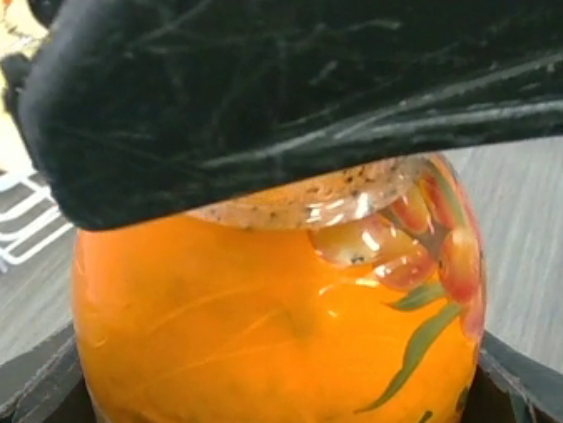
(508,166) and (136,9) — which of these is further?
(508,166)

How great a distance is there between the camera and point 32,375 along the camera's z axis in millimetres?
98

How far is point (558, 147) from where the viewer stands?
0.69 m

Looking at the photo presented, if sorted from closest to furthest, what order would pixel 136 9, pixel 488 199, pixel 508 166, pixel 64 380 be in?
pixel 136 9 → pixel 64 380 → pixel 488 199 → pixel 508 166

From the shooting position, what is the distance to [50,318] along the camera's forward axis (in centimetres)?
47.0

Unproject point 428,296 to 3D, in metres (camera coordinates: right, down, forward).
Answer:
(0.018, 0.011, 0.081)

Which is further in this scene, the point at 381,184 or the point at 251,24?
the point at 381,184

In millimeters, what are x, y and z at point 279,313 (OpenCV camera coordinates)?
(0, 12, 75)

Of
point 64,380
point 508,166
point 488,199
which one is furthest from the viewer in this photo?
point 508,166

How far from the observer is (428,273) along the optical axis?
0.266ft

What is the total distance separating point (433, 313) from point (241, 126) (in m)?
0.04

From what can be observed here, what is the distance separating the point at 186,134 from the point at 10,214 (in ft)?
1.66

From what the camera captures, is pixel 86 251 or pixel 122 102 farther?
pixel 86 251

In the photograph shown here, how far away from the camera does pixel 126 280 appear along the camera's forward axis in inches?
3.16

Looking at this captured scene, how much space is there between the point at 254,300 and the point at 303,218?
0.036 feet

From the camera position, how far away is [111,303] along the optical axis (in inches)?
3.23

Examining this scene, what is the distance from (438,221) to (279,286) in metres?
0.02

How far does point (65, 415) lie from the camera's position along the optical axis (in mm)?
98

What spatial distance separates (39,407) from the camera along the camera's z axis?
0.09 meters

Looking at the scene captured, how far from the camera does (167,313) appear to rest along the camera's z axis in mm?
78

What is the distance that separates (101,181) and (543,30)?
3.8cm

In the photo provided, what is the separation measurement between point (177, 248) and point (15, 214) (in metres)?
0.48

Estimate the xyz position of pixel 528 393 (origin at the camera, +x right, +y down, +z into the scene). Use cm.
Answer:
(3.4, 2.5, 8.9)
